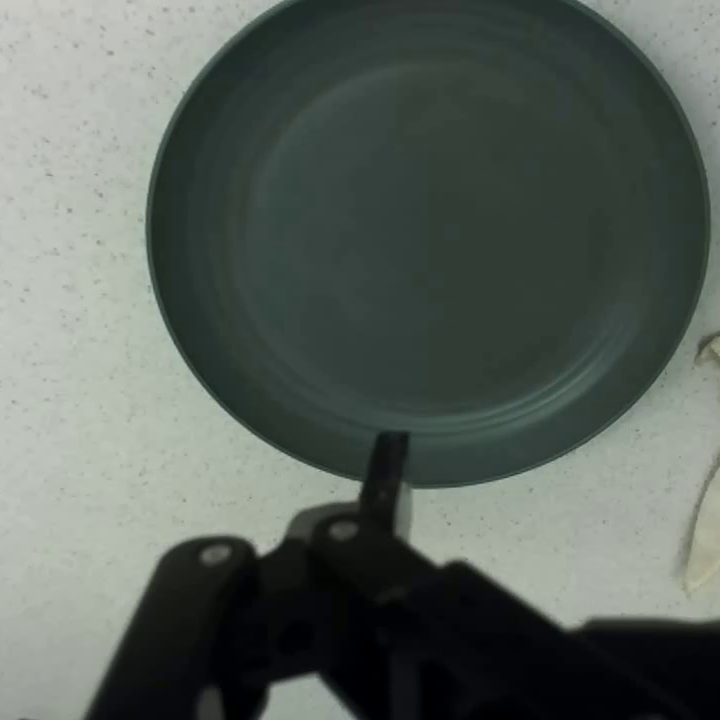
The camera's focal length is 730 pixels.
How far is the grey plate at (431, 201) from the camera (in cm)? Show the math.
True size ~ 25.4 cm
Opposite edges: (149, 243), (707, 243)
Apparent size = 707 - 149 = 558 px
Distance from the camera = focal length * true size / apparent size = 730 * 25.4 / 558 = 33.2 cm
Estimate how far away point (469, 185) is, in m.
0.342
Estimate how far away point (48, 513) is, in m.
0.429
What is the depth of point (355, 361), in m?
0.386
